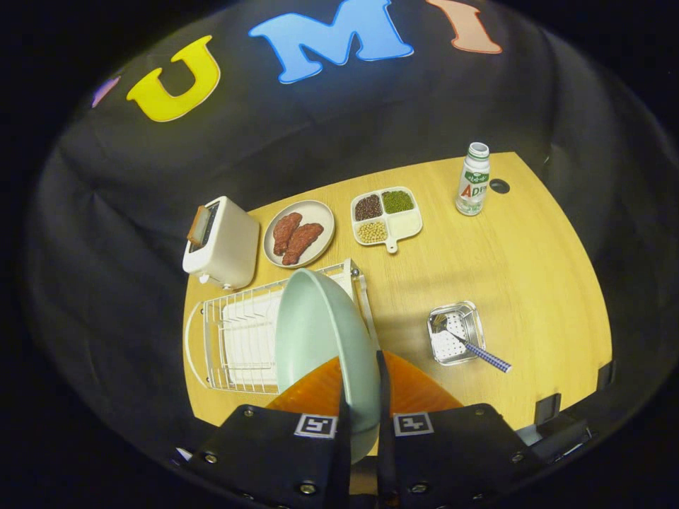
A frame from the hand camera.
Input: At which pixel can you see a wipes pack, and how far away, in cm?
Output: I can't spot any wipes pack.
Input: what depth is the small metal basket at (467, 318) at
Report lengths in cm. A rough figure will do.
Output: Approximately 32 centimeters.
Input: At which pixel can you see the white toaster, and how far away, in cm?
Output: (223, 244), 49 centimeters
